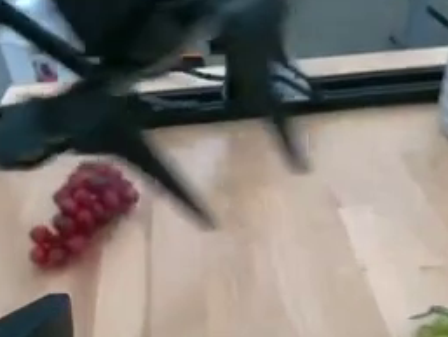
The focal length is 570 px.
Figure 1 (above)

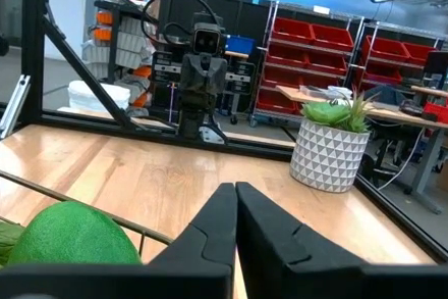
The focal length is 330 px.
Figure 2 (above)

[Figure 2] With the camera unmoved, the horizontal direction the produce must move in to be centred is right.
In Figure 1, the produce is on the left.
